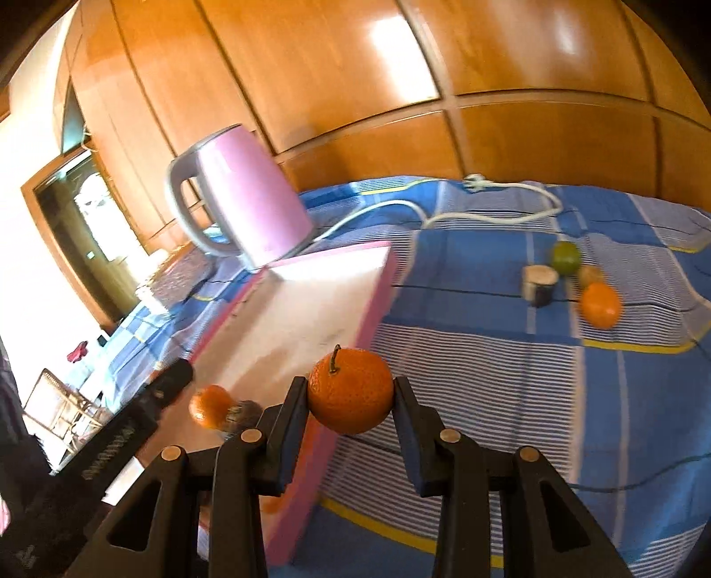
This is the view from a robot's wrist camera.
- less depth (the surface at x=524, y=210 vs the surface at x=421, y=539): surface at x=421, y=539
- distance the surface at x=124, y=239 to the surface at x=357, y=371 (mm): 3941
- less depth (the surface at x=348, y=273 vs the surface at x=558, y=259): surface at x=558, y=259
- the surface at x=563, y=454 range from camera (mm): 103
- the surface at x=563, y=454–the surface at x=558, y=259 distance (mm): 172
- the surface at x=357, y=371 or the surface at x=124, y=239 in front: surface at x=357, y=371
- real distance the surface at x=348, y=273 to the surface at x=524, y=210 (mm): 244
